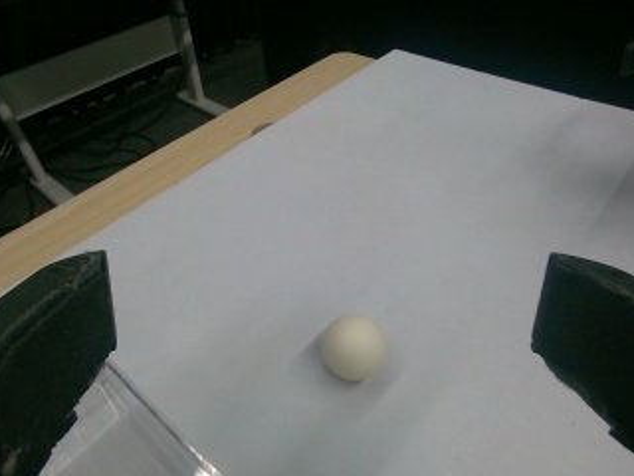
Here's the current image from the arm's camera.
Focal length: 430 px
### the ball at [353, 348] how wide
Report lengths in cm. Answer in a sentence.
For the ball at [353, 348], the width is 4.1 cm.

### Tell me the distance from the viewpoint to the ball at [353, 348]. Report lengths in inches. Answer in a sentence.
Relative to the camera, the ball at [353, 348] sits at a depth of 9.8 in.

